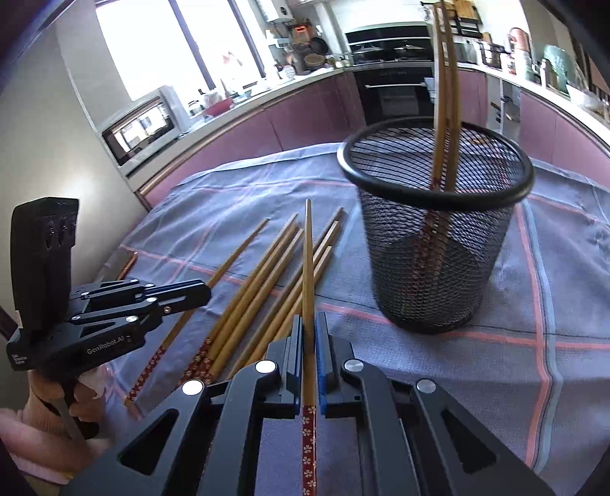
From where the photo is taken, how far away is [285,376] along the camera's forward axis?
0.256 ft

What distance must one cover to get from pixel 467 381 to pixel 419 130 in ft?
0.467

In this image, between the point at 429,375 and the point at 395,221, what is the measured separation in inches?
3.47

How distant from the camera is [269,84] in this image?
1602 mm

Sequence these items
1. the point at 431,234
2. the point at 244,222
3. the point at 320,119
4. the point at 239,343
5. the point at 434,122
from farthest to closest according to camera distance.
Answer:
the point at 320,119, the point at 244,222, the point at 239,343, the point at 434,122, the point at 431,234

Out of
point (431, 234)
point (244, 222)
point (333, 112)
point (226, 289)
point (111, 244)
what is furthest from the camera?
point (333, 112)

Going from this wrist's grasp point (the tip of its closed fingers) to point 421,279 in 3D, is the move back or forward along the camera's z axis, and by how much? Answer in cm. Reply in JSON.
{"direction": "back", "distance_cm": 3.3}

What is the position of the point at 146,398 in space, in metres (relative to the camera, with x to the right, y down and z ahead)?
(-0.138, 0.115, 0.141)

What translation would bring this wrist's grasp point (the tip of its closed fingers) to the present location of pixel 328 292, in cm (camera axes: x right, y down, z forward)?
(1.5, -1.7, 3.7)

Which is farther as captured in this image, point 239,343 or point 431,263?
point 239,343

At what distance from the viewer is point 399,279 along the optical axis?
4.17 inches

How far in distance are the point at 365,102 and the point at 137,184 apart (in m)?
2.167

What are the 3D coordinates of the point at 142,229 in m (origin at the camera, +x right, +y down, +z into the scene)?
(-0.314, -0.066, 0.364)

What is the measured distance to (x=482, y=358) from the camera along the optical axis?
9.8 centimetres

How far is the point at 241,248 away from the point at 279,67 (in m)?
2.359

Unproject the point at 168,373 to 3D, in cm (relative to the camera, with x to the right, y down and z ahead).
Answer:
(-11.5, 9.1, 15.5)

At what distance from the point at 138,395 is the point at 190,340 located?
0.264 feet

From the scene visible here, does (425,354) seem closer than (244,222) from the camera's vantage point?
Yes

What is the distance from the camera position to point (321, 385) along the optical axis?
0.075 metres

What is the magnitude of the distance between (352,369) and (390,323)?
69mm

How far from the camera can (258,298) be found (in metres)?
0.176

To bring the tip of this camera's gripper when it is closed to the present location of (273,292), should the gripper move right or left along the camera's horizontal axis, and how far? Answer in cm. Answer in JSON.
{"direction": "left", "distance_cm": 2.7}

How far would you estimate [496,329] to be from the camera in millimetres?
104

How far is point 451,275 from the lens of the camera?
8.7 cm

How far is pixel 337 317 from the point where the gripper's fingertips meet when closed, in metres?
0.029

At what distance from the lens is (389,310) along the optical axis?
5.31 inches

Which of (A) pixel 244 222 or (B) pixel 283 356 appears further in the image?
(A) pixel 244 222
